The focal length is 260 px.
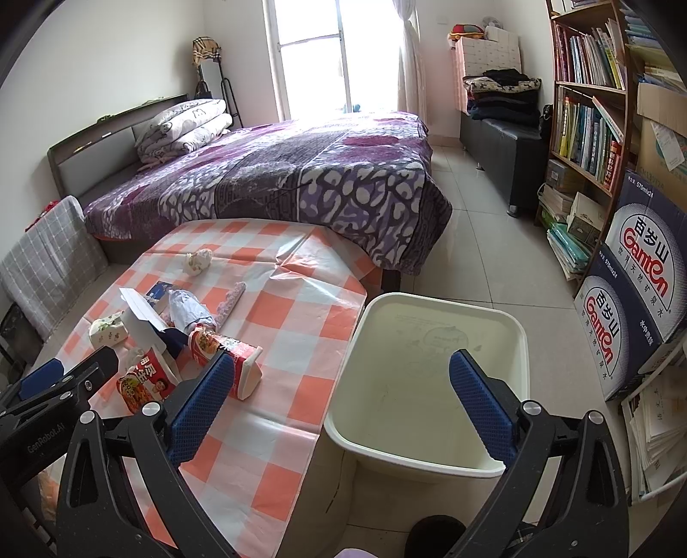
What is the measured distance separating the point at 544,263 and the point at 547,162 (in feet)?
1.46

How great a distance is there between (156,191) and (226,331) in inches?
30.94

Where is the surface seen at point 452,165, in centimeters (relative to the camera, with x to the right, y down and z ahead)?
(77.4, -81.5, 164.0)

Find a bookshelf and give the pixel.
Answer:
(592, 107)

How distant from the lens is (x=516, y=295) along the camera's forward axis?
0.68 m

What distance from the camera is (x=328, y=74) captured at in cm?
203.0

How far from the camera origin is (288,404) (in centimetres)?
26.2

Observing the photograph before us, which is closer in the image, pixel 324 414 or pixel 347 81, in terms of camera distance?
pixel 324 414

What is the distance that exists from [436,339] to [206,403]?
368 mm

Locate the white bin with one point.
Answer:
(446, 301)

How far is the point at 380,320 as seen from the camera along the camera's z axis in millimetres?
377

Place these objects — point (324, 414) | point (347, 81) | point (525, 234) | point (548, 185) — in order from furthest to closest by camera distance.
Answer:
point (347, 81) → point (525, 234) → point (548, 185) → point (324, 414)

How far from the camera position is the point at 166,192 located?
2.365ft

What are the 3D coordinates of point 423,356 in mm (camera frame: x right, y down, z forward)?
(135, 129, 423)

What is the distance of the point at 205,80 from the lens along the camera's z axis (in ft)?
5.97

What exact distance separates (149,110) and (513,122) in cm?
272.6

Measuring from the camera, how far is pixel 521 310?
63.9 cm

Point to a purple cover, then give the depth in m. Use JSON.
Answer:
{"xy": [300, 171], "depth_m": 0.586}

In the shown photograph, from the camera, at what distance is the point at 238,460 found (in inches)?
8.30

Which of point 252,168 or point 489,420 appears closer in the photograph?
point 489,420
